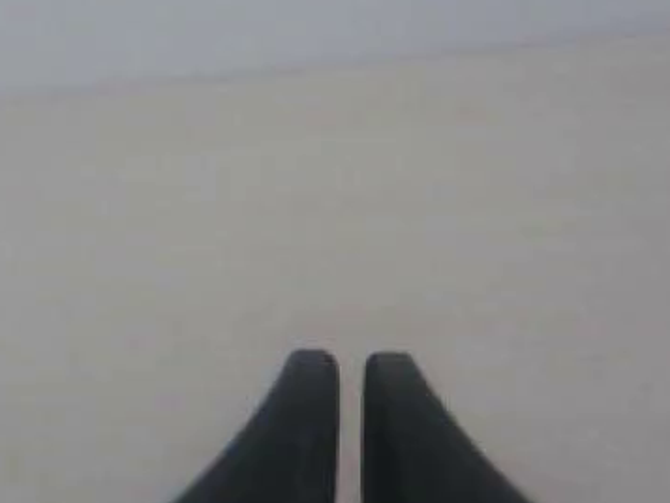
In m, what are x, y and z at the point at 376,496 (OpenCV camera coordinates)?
(0.004, 0.024, 0.093)

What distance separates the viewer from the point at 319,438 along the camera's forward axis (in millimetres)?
93

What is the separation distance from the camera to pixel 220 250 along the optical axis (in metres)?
0.491

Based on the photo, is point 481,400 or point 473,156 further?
point 473,156

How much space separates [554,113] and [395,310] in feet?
0.644

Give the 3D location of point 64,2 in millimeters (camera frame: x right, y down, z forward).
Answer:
(-188, -173, 643)

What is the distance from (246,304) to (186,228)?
8.8 centimetres

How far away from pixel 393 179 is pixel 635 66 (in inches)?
7.35

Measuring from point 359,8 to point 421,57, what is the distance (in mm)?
55

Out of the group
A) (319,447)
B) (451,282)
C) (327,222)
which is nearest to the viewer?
(319,447)

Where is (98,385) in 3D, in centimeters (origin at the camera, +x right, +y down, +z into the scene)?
(-10.5, 5.9, 42.0)

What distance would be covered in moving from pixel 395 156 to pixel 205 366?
7.41 inches

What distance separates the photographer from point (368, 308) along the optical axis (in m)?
0.427

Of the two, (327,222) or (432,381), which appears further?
(327,222)

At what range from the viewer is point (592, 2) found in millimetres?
597

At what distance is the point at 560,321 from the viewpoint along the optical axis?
396 millimetres

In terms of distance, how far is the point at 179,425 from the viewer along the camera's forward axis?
389mm

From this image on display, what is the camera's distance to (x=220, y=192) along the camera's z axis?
541 millimetres

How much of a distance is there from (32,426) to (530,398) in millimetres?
210

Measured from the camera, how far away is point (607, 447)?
0.337 m

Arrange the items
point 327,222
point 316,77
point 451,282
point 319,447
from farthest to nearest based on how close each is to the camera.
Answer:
point 316,77, point 327,222, point 451,282, point 319,447

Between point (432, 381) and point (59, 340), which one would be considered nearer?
point (432, 381)

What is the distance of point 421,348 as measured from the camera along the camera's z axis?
1.310 ft
